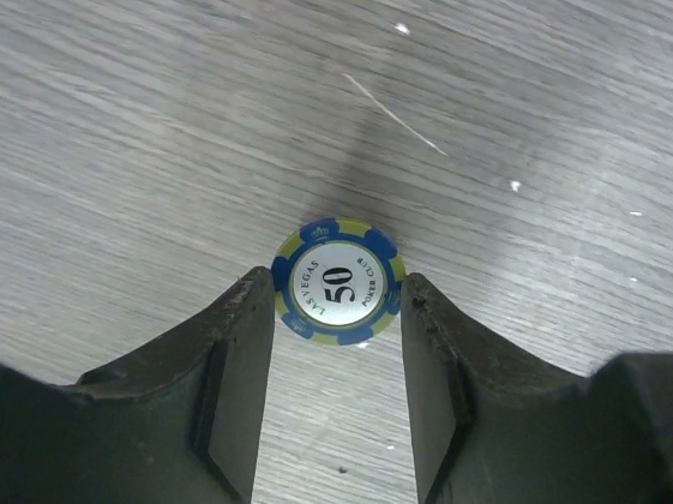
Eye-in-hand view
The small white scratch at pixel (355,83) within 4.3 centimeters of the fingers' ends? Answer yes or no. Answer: no
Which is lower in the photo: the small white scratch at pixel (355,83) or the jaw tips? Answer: In the photo, the jaw tips appear lower than the small white scratch at pixel (355,83).
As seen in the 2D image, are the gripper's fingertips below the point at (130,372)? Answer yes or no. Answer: No.
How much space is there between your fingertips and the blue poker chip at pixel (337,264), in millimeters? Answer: It's 5 millimeters.
